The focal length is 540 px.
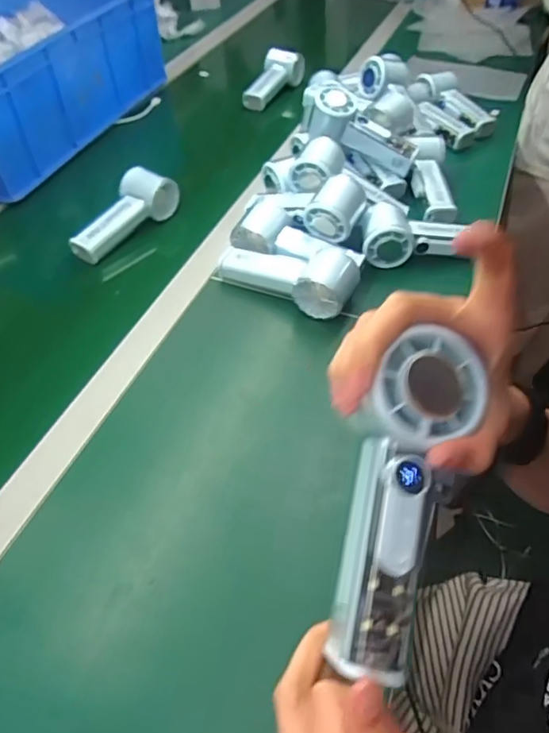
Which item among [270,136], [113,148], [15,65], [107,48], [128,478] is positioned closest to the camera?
[128,478]

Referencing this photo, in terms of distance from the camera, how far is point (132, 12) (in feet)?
2.948

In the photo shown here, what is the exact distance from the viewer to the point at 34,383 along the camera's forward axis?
76.6 cm

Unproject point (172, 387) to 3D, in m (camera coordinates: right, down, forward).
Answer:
(-0.104, 0.021, 0.558)

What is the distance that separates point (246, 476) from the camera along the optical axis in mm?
488

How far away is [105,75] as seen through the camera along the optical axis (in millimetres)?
851

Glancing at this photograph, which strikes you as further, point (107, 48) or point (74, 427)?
point (107, 48)

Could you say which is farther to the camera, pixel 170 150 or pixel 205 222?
pixel 205 222

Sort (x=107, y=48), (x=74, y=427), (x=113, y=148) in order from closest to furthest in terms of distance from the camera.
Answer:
1. (x=74, y=427)
2. (x=107, y=48)
3. (x=113, y=148)

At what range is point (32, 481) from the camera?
19.31 inches

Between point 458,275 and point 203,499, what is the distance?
1.337 feet

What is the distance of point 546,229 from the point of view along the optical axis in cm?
92.3

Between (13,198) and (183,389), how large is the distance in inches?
16.70

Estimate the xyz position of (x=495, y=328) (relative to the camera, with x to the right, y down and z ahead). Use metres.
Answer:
(0.105, -0.018, 0.257)

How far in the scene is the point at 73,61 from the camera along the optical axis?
77.6 cm

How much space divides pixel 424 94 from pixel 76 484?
790mm

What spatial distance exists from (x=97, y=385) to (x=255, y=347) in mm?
167

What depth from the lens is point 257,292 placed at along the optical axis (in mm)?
615

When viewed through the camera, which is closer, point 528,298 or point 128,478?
point 128,478

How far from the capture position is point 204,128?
107.3 centimetres

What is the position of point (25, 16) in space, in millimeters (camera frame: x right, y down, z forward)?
(-477, -671, 999)

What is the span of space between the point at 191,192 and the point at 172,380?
2.300 ft

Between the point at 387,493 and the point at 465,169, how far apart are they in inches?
29.26
